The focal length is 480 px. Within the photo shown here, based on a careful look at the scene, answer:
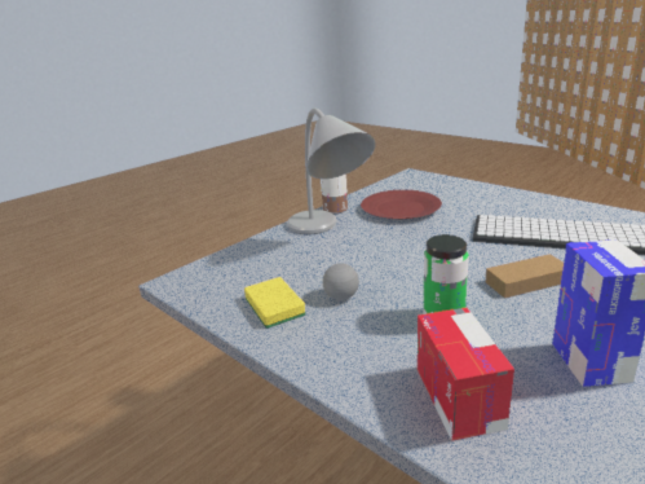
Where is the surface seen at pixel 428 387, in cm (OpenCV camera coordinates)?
(14.3, 19.6, 64.3)

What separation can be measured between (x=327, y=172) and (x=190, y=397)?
4.462ft

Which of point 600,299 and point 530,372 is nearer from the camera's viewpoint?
point 600,299

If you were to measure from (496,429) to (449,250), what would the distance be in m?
0.25

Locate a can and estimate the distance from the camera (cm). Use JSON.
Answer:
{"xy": [334, 194], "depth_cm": 122.6}

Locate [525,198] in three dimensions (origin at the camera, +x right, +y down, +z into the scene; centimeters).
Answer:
(54.5, -11.6, 125.3)

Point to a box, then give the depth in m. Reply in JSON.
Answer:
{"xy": [525, 276], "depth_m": 0.838}

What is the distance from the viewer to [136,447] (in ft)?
5.84

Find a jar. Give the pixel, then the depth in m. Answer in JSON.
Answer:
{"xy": [445, 273], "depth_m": 0.720}

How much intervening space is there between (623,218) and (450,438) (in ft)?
2.69

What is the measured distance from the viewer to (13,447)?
1.84 metres

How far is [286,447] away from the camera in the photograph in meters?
1.71

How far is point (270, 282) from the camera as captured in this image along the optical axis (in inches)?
35.57

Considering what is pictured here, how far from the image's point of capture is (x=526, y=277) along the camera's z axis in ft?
2.73

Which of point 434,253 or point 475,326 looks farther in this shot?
point 434,253

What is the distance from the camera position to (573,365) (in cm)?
65.1

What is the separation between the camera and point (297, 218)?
120.2 cm

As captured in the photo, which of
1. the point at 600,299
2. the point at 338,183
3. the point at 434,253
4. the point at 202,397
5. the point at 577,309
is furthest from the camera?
the point at 202,397

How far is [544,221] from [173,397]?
1586 millimetres

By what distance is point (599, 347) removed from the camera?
0.60 m
